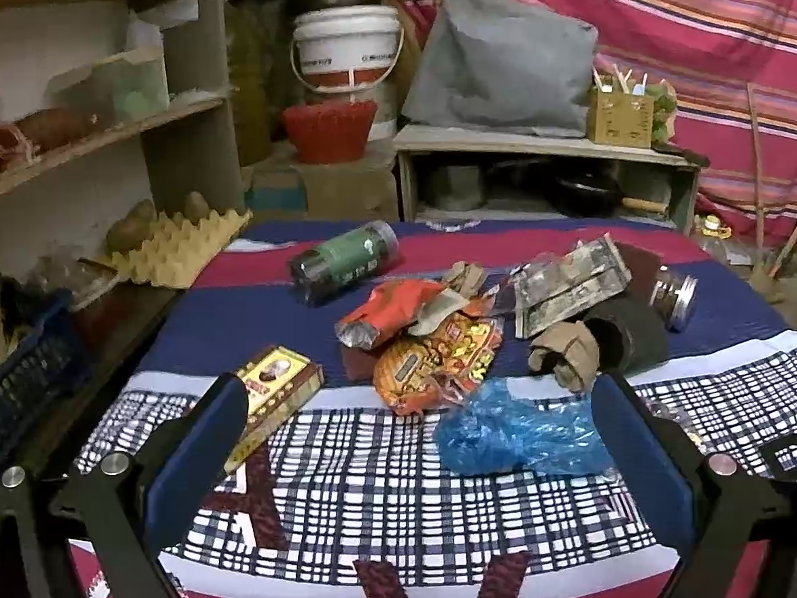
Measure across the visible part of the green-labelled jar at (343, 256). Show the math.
True size: about 6.0 cm
Edges: (333, 237), (357, 284)
Apparent size = sqrt((357 - 333)^2 + (284 - 237)^2) = 53 px
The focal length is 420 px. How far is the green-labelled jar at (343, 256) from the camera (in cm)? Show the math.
Depth = focal length * true size / apparent size = 420 * 6.0 / 53 = 47.5 cm
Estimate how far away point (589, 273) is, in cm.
38.5
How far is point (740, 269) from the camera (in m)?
1.277
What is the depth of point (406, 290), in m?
0.363
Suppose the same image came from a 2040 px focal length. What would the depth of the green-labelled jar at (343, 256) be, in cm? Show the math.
Depth = focal length * true size / apparent size = 2040 * 6.0 / 53 = 230.9 cm
